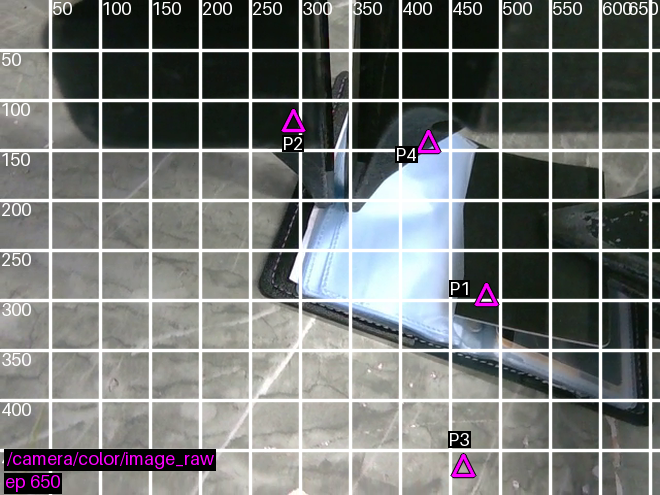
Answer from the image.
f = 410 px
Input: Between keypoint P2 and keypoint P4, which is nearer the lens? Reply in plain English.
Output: Keypoint P2, by the look of it.
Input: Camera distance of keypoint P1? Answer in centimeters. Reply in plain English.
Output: I'd say 15.2 cm.
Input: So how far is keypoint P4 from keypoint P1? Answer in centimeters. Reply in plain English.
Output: About 8.6 cm.
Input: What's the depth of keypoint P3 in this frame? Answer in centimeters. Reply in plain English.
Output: I'd say 13.5 cm.
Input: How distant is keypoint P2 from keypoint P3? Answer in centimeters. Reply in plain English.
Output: Just about 14.0 cm.
